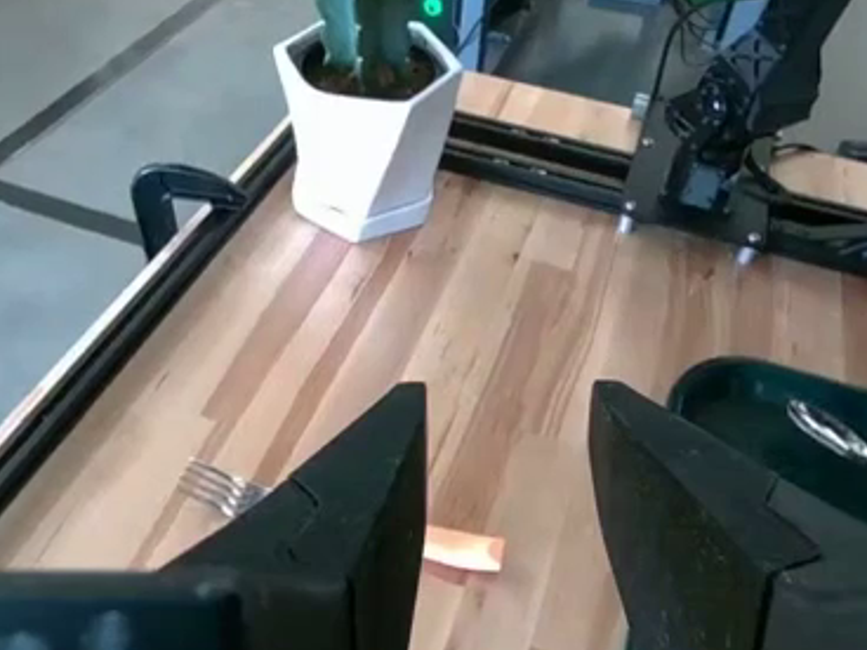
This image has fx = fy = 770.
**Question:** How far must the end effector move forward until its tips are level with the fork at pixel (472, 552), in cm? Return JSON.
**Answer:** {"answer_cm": 27.1}

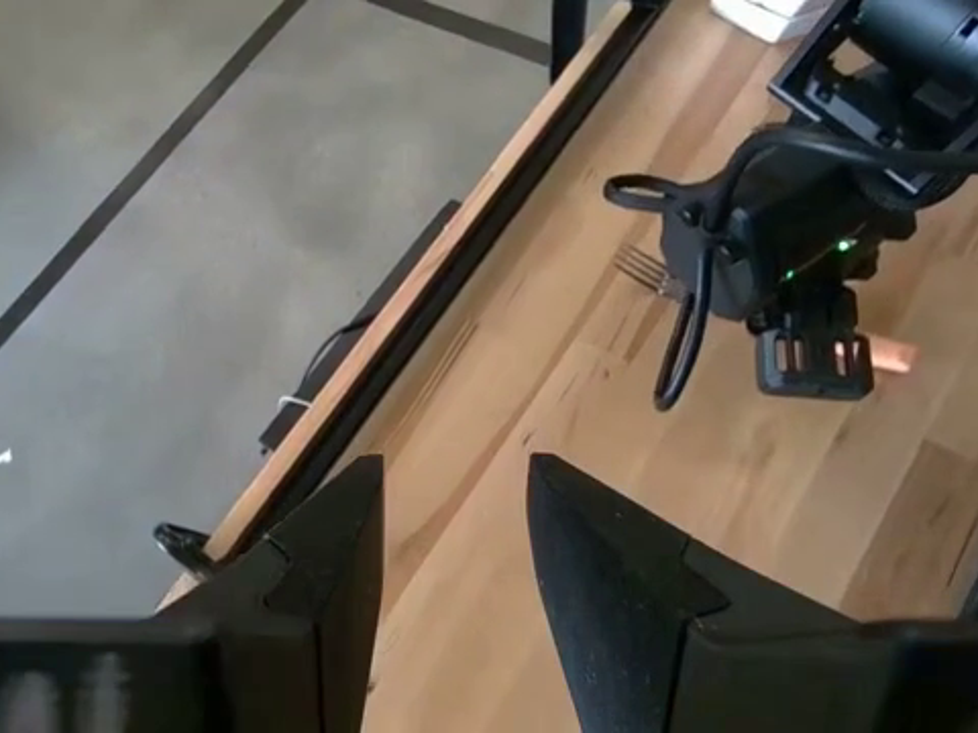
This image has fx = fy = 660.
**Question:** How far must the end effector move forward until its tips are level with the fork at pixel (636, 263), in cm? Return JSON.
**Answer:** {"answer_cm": 40.9}

